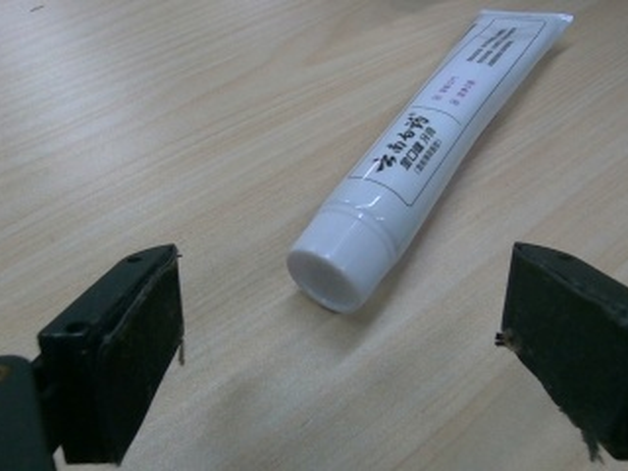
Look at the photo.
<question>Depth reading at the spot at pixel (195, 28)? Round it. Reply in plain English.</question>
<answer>I'd estimate 0.24 m.</answer>
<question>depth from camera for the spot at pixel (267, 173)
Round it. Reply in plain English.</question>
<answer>It's roughly 0.17 m from the lens.</answer>
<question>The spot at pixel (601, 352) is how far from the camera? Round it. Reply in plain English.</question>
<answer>It's about 0.07 m away.</answer>
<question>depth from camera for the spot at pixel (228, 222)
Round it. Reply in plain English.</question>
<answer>Looks like 0.16 m.</answer>
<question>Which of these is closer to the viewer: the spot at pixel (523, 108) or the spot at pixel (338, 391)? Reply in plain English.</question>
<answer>The spot at pixel (338, 391) is nearer.</answer>
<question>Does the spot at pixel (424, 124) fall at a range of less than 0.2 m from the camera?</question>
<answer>yes</answer>
